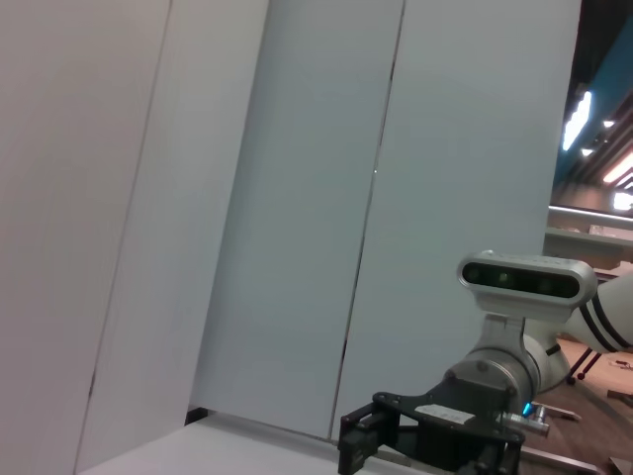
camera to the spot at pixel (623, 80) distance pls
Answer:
Around 4.54 m
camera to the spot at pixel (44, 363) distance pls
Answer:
Around 0.75 m
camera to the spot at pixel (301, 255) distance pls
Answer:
Around 1.23 m
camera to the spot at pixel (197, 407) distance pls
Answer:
Around 1.25 m
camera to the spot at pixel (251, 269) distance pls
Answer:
Around 1.25 m
